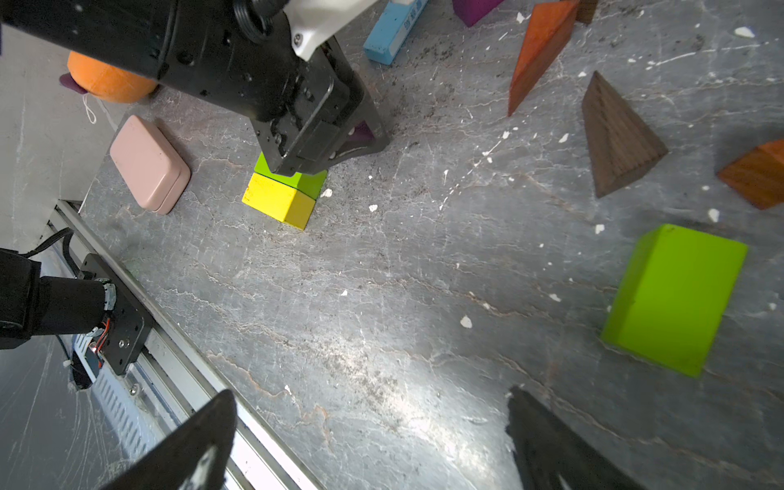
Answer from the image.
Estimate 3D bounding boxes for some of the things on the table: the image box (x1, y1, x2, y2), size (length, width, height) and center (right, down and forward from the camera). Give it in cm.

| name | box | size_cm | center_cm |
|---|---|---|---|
| brown wooden pyramid block | [582, 71, 668, 198] | [6.3, 2.6, 3.2] | [13.2, -5.9, 16.9] |

